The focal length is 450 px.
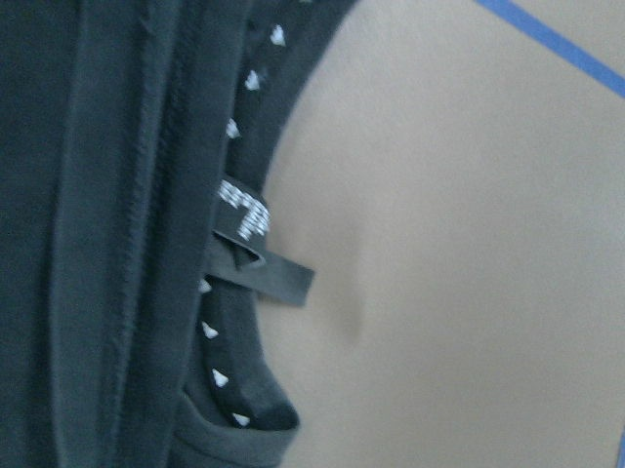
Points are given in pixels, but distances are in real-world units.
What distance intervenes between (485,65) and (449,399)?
163 mm

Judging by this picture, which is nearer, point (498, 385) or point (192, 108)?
point (192, 108)

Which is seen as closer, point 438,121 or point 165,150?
point 165,150

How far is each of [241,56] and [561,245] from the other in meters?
0.191

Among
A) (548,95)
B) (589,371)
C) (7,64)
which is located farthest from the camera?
(589,371)

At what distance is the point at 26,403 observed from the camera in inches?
5.82

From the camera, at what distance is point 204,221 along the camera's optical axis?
0.160m

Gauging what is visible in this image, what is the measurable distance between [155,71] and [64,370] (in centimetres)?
10.5

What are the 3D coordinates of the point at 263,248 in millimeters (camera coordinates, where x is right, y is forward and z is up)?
(-19, 169, -6)

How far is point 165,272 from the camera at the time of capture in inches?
6.21

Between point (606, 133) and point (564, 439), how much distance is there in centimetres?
17.5

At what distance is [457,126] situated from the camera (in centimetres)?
21.2

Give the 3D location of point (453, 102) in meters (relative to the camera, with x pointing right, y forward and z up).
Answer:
(0.065, 0.210, 0.060)

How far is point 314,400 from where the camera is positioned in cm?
19.6

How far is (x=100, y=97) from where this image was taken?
0.148 m

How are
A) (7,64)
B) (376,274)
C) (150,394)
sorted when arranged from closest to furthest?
(7,64) → (150,394) → (376,274)

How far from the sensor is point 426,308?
0.703 ft

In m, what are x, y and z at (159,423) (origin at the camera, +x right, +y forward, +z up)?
(-0.055, 0.161, -0.068)

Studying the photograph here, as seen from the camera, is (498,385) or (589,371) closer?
(498,385)

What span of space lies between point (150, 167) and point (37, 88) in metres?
0.041

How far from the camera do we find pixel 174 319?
159 mm

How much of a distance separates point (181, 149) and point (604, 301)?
247 millimetres

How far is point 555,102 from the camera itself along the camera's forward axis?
23.3cm
